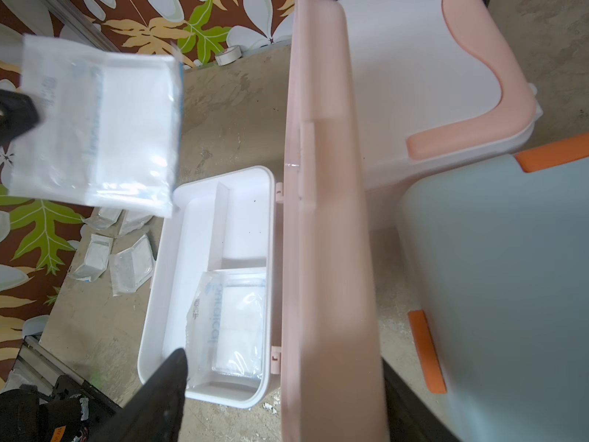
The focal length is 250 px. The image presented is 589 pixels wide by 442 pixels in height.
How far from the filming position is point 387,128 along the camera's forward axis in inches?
8.23

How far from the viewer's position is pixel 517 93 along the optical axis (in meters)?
0.18

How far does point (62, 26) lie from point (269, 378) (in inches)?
35.40

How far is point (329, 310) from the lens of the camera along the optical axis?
7.0 cm

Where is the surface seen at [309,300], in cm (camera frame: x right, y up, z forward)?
(0.4, -2.1, 7.1)

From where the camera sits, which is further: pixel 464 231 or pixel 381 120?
pixel 381 120

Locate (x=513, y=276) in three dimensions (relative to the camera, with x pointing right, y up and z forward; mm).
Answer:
(123, -29, 154)

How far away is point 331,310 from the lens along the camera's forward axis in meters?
0.07

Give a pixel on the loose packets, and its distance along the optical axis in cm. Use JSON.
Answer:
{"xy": [118, 256], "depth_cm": 50.3}

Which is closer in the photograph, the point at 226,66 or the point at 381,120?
the point at 381,120

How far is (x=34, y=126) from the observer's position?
5.40 inches

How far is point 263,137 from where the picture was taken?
0.47m

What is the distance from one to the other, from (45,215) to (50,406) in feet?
1.40

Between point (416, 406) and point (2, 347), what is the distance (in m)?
0.87

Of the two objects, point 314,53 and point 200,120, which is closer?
point 314,53

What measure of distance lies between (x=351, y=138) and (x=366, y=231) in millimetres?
32

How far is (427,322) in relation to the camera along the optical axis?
0.577 feet

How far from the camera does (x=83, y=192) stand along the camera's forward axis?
152mm
